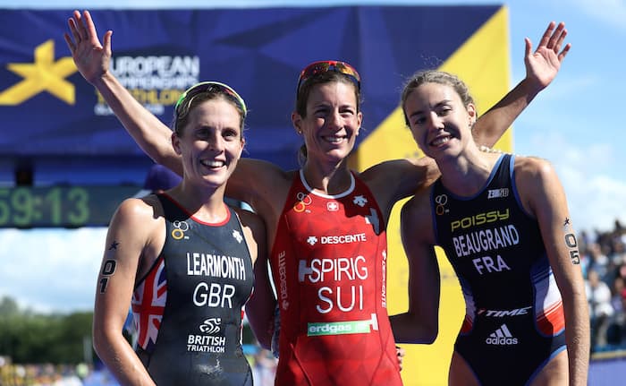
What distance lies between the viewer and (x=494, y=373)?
4020 mm

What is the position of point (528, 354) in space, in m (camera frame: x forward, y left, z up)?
(3.95, -1.09, -0.82)

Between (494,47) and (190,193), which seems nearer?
(190,193)

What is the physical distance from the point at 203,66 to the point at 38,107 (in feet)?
7.28

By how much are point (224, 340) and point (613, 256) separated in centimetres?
1403

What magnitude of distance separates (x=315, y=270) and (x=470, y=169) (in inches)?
38.1

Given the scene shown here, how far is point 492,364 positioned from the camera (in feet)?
13.2

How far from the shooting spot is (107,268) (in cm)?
322

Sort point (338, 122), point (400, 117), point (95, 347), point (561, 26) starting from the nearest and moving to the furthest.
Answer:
1. point (95, 347)
2. point (338, 122)
3. point (561, 26)
4. point (400, 117)

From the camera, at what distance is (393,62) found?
32.1 ft

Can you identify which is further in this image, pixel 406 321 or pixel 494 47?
pixel 494 47

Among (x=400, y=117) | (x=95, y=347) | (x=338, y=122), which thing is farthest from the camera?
(x=400, y=117)

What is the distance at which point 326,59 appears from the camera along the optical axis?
32.1 ft

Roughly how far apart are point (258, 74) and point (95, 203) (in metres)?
2.81

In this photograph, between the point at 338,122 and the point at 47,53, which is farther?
the point at 47,53

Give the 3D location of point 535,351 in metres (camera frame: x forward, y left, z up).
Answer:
(3.94, -1.12, -0.80)

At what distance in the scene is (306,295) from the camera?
3.76 m

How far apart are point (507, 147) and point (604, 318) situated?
494 centimetres

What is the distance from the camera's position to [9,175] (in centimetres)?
1083

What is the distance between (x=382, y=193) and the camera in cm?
410

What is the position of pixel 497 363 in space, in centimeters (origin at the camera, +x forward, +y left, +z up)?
(401, -95, -88)

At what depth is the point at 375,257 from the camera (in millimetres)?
3857

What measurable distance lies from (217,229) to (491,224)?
4.55ft
